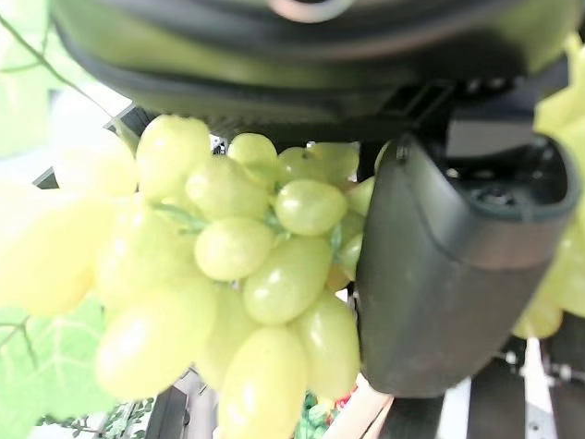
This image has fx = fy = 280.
In camera coordinates, the spot at (303, 121) has a depth of 67 mm.
Measured from the camera, the spot at (438, 375) is 69 mm away.
From the spot at (355, 365) to the spot at (315, 180) it is 60 mm.
The camera depth at the spot at (315, 180) is 97 mm.
